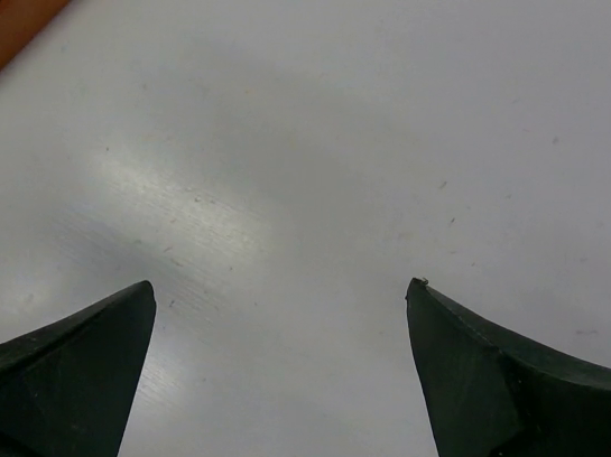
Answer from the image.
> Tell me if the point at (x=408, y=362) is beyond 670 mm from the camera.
no
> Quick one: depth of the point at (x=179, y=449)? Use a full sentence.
The distance from the camera to the point at (x=179, y=449) comes out to 374 mm.
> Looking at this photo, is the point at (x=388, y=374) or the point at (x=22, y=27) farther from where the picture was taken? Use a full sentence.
Depth comparison of the point at (x=388, y=374) and the point at (x=22, y=27): the farther is the point at (x=22, y=27).
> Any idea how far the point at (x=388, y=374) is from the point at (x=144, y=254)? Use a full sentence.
Measured in 3D, the distance from the point at (x=388, y=374) to the point at (x=144, y=254) is 250 mm.
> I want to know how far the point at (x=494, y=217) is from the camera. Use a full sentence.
From where the picture was taken, the point at (x=494, y=217) is about 417 mm away.
